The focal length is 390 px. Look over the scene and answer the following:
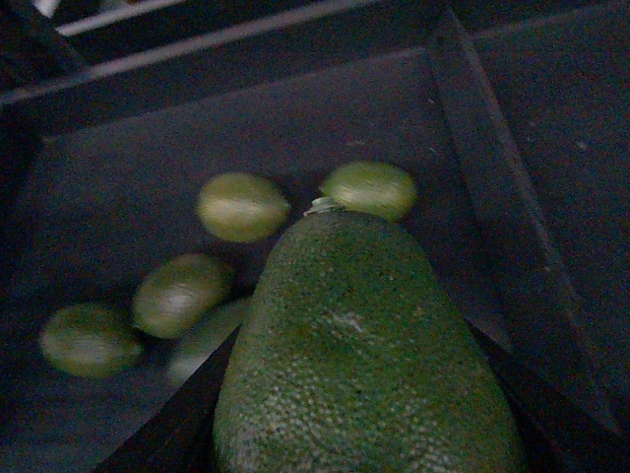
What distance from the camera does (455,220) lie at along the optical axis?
13.25 inches

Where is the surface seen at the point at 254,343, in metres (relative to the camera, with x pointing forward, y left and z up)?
(0.067, 0.010, -0.018)

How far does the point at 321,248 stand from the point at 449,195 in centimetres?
30.4

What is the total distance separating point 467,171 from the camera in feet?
1.148

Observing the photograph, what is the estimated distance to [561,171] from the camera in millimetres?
329

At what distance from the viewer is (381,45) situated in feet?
1.429

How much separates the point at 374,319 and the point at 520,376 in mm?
31

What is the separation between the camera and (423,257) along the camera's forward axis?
82 millimetres

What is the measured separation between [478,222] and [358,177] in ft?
0.353

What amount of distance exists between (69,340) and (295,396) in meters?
0.324

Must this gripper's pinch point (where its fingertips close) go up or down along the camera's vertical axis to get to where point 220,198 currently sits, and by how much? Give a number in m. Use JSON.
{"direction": "up", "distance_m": 0.060}

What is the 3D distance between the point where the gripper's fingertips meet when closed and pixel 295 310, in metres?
0.037

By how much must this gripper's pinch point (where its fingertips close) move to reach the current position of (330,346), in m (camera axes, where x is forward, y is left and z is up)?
(-0.038, 0.005, 0.006)

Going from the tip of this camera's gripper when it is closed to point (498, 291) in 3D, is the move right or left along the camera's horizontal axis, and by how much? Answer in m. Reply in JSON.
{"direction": "right", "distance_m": 0.132}

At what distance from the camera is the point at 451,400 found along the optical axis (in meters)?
0.061

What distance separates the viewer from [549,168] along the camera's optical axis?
13.14 inches

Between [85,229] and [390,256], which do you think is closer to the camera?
[390,256]

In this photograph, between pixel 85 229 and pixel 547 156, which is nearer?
pixel 547 156

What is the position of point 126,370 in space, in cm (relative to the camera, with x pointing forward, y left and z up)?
(34.6, 16.8, -11.4)

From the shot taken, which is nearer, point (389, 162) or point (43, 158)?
point (389, 162)

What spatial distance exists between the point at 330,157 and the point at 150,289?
216mm

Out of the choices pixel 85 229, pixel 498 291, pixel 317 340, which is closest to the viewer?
pixel 317 340

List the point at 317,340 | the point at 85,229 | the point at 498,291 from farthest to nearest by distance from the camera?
the point at 85,229 → the point at 498,291 → the point at 317,340

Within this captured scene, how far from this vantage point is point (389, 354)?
0.062 meters

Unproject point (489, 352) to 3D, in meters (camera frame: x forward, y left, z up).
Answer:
(0.076, -0.034, -0.022)

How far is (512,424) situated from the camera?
0.209 feet
